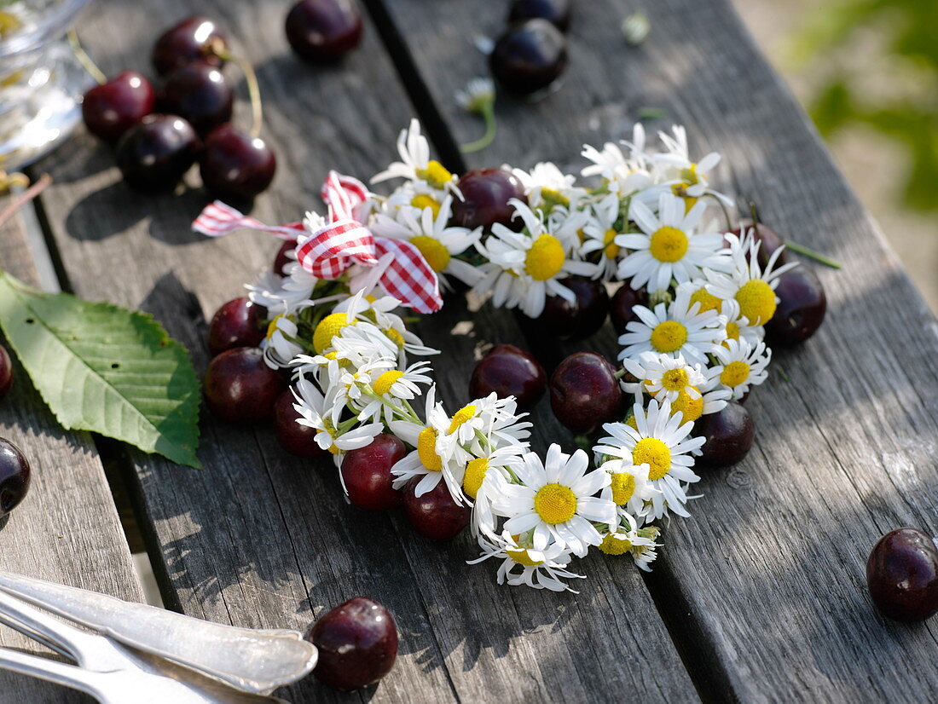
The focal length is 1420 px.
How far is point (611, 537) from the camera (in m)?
0.360
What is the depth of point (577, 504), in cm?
35.4
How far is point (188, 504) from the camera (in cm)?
38.2
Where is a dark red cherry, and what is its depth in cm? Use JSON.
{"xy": [354, 644], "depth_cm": 34.1}
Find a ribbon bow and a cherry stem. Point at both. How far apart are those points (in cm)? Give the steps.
Ribbon bow: at (343, 245), depth: about 38.4 cm
Cherry stem: at (247, 80), depth: about 49.7 cm
Offset in the image plane: about 7.9 cm
Depth offset = 49.7 - 38.4 = 11.3 cm
Distance = sqrt(offset in the image plane^2 + depth offset^2) = sqrt(7.9^2 + 11.3^2) = 13.8 cm
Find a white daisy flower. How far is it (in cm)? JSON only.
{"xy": [556, 500], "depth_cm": 35.2}
